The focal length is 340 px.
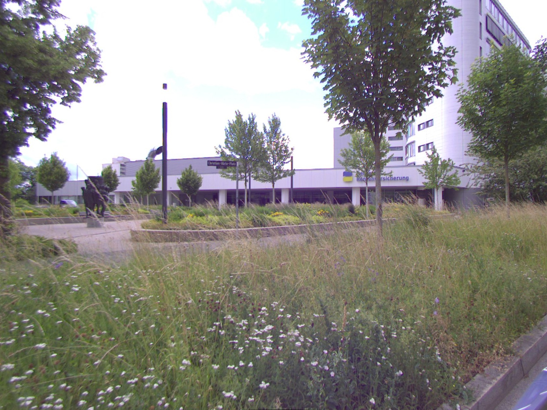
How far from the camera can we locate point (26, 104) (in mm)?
11556

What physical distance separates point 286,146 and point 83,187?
14065 millimetres

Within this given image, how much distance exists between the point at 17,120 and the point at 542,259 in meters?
15.5

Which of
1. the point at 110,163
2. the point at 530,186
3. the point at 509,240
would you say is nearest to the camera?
the point at 509,240

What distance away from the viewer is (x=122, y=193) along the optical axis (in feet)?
200

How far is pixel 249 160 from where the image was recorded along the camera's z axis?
22.1 m

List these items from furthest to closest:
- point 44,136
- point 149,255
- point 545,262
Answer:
point 44,136 → point 545,262 → point 149,255

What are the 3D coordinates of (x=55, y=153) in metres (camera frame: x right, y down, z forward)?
(-20.60, -4.73, 32.64)

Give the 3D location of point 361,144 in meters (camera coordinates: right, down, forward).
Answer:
(5.72, -3.77, 21.92)

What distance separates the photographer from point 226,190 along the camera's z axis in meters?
58.0

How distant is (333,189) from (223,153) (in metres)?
33.8

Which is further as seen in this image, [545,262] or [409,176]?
[409,176]

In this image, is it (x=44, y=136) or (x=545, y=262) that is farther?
(x=44, y=136)

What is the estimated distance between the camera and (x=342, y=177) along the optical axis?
144ft

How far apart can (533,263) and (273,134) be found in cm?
1975

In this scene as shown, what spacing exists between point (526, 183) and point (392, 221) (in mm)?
13454

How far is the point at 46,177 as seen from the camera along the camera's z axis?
103 ft

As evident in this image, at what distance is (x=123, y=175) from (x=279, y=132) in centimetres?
4010

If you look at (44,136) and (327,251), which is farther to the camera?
(44,136)

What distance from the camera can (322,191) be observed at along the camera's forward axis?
189 feet

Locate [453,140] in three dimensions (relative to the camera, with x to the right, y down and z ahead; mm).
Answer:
(24427, -8391, 45381)

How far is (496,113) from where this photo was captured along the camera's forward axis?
11289 millimetres

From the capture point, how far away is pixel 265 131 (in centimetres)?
2385
